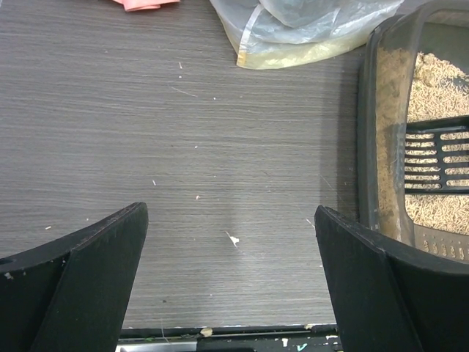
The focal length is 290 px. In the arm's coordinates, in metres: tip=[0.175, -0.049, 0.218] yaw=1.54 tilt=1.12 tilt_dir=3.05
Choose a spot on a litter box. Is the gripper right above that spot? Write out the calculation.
Litter box: at (435, 29)
Going straight down, the gripper lands at: (211, 230)
Offset right in the picture ~ 0.286 m
Offset up in the picture ~ 0.263 m
Picture right, in the arm's axes = (cos(yaw), sin(yaw)) = (cos(1.54), sin(1.54)) = (0.031, 1.000)
Picture up, in the arm's axes = (-sin(yaw), cos(yaw)) = (-1.000, 0.031)
Move = offset right * picture right + offset up * picture up = 0.286 * (0.031, 1.000) + 0.263 * (-1.000, 0.031) = (-0.254, 0.294) m
Goal = tip + move = (0.175, -0.049) + (-0.254, 0.294) = (-0.079, 0.245) m
Length of the move = sqrt((-0.254)**2 + 0.294**2) = 0.389 m
Lined up (within 0.02 m)? 0.389 >= 0.02, so no
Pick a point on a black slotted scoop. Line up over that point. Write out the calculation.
Black slotted scoop: at (437, 143)
Going straight down, the gripper lands at: (211, 230)
Offset right in the picture ~ 0.301 m
Offset up in the picture ~ 0.119 m
Picture right, in the arm's axes = (cos(yaw), sin(yaw)) = (cos(1.54), sin(1.54)) = (0.031, 1.000)
Picture up, in the arm's axes = (-sin(yaw), cos(yaw)) = (-1.000, 0.031)
Move = offset right * picture right + offset up * picture up = 0.301 * (0.031, 1.000) + 0.119 * (-1.000, 0.031) = (-0.110, 0.305) m
Goal = tip + move = (0.175, -0.049) + (-0.110, 0.305) = (0.065, 0.256) m
Length of the move = sqrt((-0.110)**2 + 0.305**2) = 0.324 m
Lined up before moving (within 0.02 m)? 0.324 >= 0.02, so no
